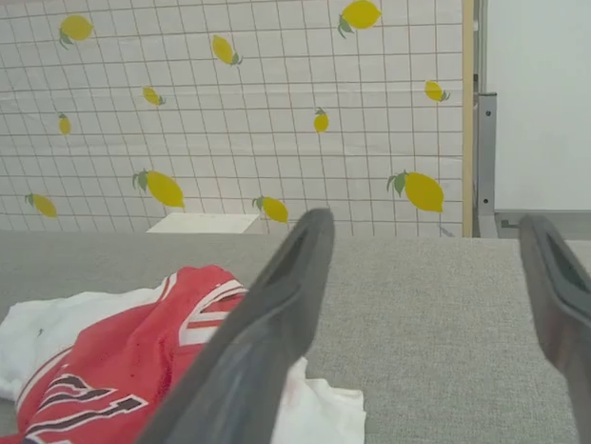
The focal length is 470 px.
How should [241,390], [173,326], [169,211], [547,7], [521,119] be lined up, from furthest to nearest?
[169,211] > [521,119] > [547,7] > [173,326] > [241,390]

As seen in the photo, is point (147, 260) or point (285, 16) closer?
point (147, 260)

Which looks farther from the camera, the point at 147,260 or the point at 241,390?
the point at 147,260

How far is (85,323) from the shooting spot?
37.8cm

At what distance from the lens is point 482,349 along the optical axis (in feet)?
1.01

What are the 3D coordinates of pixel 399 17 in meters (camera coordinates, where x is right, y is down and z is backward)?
(0.185, -0.374, -0.818)

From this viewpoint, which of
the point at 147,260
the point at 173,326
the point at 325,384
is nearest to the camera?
the point at 325,384

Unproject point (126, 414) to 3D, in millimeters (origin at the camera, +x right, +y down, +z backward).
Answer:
(-76, 89, -249)

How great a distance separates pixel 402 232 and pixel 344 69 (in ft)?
1.21

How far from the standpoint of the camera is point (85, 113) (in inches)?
44.94

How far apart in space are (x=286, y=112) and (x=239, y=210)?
26.5 cm

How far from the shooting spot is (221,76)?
992 mm

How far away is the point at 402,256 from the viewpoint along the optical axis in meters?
0.45

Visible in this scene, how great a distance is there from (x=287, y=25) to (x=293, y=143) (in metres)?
0.24

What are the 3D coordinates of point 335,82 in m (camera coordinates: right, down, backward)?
(0.077, -0.274, -0.915)

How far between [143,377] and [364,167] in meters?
0.75

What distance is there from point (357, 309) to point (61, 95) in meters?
1.00

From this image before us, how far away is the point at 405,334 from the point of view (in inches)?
13.26

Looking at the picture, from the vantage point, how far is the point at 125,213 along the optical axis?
123.9cm

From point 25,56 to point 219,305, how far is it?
1.02m

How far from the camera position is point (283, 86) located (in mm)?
955

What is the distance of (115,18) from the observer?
1009 millimetres

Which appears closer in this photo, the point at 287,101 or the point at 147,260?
the point at 147,260
